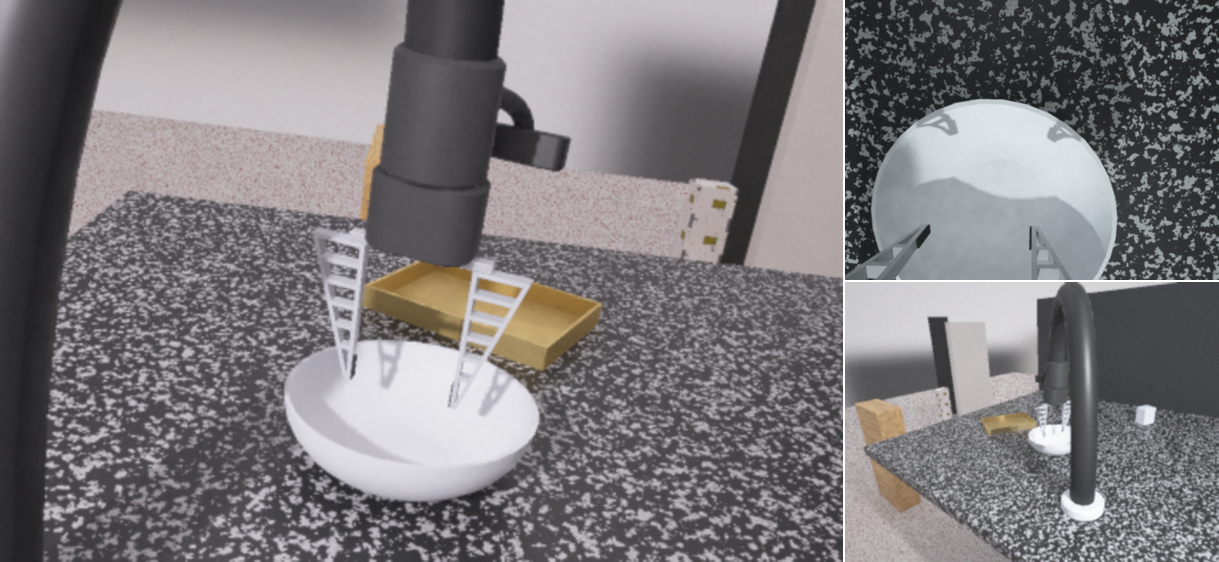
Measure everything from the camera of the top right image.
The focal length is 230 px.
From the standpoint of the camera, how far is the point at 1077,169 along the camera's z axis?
0.593ft

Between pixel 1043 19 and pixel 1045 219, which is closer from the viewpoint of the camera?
pixel 1043 19

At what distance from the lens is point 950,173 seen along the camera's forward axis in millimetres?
200

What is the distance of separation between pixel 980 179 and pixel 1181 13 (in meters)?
0.212

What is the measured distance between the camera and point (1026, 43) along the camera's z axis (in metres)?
0.188

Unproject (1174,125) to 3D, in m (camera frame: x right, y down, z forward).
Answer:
(0.120, -0.012, 0.195)

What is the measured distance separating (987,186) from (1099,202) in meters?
0.095

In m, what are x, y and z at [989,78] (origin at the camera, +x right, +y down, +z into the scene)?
(-0.035, -0.051, 0.193)

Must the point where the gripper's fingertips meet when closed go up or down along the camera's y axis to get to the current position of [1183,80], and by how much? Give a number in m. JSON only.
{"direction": "up", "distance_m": 0.109}

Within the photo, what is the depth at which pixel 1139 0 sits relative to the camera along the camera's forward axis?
180 mm

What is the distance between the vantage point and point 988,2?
0.604ft

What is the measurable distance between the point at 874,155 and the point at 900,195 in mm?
57

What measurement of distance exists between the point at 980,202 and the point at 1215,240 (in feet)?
0.708

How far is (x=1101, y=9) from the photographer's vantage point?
7.17 inches

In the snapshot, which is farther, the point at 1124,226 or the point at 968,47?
the point at 1124,226

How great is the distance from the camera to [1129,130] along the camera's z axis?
19.7cm

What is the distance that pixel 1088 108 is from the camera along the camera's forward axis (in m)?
0.195

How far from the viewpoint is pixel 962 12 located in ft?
0.610

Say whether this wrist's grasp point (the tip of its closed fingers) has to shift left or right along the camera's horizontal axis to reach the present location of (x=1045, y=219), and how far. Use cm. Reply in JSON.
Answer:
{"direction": "right", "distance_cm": 4.7}

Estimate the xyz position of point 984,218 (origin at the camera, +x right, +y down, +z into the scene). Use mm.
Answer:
(-43, 71, 209)

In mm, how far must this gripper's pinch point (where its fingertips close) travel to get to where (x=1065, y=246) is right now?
79

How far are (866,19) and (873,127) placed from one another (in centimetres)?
8.9

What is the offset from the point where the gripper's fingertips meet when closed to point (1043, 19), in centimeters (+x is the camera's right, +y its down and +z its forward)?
(4.5, -15.7, 2.9)

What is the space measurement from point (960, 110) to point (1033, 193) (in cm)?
9.6

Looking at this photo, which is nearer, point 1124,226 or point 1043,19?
point 1043,19
